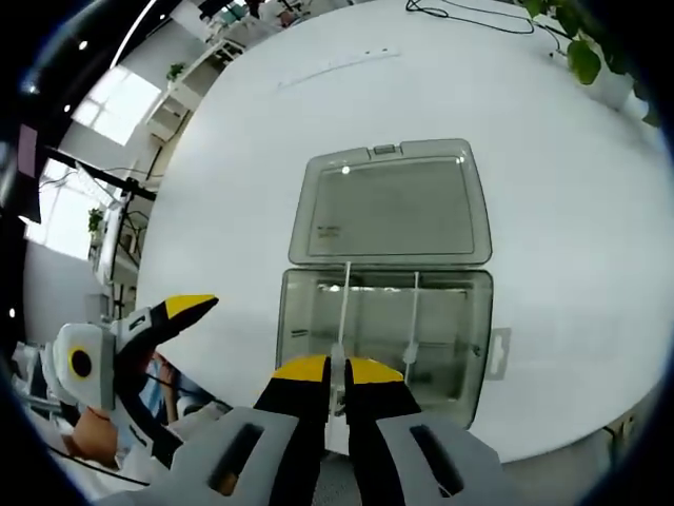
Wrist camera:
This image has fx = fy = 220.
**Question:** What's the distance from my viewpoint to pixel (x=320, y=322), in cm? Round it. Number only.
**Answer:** 21

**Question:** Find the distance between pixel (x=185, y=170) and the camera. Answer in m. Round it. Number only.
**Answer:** 0.45

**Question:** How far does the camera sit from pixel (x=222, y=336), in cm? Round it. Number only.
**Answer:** 27

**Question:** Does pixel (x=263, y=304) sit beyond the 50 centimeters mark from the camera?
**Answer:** No

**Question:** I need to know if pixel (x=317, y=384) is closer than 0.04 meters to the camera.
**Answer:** No

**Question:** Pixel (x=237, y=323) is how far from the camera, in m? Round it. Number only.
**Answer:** 0.26

